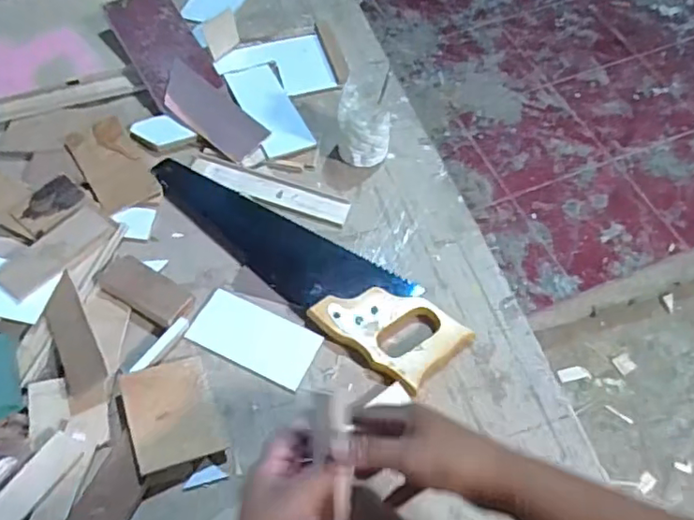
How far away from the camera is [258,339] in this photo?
0.610 metres

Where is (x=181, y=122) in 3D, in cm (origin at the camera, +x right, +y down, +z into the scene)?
(-21.0, -17.4, 73.5)

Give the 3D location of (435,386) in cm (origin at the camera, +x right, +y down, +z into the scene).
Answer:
(8.9, 12.8, 58.2)

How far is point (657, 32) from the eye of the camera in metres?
1.617

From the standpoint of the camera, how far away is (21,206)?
0.669 m

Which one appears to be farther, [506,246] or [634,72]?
[634,72]

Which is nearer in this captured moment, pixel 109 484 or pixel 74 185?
pixel 109 484

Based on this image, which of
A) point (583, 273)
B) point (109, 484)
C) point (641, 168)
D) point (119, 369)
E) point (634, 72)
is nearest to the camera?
point (109, 484)

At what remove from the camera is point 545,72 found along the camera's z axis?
1.583 m

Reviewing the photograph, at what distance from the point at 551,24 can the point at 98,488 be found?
166.3 centimetres

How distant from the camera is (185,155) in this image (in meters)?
0.717

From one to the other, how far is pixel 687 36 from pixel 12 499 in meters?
1.861

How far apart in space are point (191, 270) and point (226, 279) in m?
0.041

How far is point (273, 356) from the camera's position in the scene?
597 mm

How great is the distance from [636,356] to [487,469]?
108.9cm

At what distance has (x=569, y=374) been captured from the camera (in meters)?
1.294

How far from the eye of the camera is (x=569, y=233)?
1338mm

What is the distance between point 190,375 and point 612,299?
3.332 ft

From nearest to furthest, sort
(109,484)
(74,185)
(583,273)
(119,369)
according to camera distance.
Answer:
(109,484)
(119,369)
(74,185)
(583,273)

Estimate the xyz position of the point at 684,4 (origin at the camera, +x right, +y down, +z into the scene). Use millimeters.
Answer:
(984, -747, 1675)

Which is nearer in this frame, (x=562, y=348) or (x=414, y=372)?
(x=414, y=372)

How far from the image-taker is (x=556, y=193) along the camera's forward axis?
1.391 meters

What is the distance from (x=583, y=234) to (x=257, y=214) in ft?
3.047
